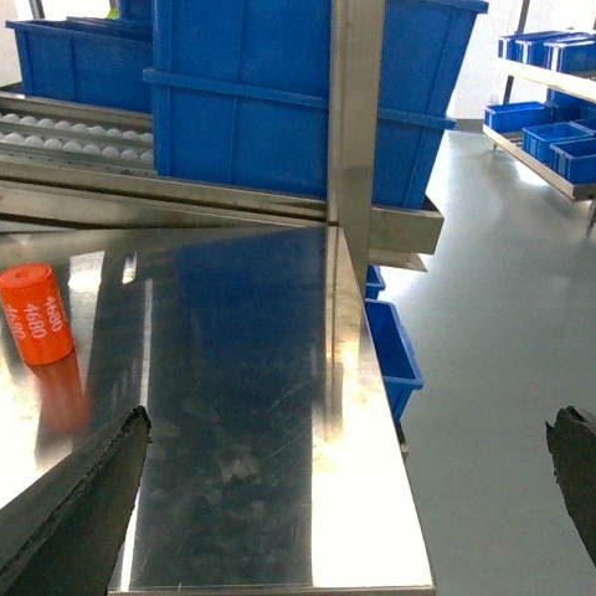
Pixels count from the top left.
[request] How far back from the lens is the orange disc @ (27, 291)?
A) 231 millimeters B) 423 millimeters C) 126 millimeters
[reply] B
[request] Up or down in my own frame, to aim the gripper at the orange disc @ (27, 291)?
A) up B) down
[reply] B
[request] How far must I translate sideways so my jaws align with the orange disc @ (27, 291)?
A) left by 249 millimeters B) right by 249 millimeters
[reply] A
